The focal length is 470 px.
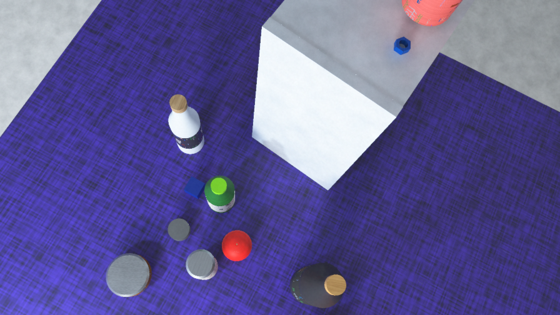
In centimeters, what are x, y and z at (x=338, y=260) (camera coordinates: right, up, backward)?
(12.6, -22.3, -100.7)

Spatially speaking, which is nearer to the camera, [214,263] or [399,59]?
[399,59]

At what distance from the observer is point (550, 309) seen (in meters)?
1.018

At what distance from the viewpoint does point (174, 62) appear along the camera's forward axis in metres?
1.097

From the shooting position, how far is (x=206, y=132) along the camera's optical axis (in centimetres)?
105.8

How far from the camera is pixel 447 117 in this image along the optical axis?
112.0 cm

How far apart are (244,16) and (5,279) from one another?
2.557 feet

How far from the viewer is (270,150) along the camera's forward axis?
1060mm

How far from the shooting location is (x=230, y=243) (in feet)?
3.090

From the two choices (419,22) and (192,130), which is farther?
(192,130)

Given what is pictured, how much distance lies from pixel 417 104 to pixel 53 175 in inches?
33.24

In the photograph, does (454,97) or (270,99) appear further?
(454,97)

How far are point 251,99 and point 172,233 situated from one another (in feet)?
1.165

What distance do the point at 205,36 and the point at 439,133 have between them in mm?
603

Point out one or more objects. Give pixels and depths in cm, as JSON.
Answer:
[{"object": "block", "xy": [194, 187], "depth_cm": 98.9}, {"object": "can", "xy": [129, 275], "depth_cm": 92.9}, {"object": "bottle", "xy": [220, 194], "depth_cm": 88.2}, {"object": "cap", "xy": [179, 229], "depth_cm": 97.1}]

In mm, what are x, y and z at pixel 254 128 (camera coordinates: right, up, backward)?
(-54, 62, -999)

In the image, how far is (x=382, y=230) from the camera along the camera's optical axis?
3.388ft

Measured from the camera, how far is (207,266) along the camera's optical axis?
2.791 feet
